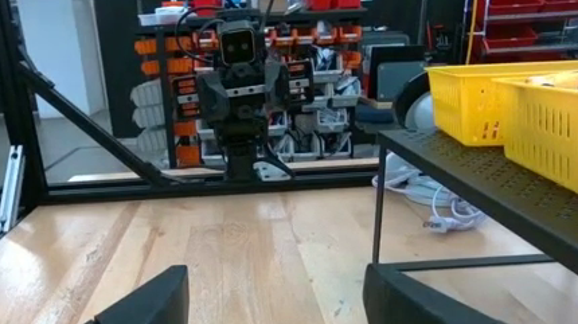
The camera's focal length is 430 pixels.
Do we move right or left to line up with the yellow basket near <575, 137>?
right

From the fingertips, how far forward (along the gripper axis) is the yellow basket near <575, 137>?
roughly 0.131 m

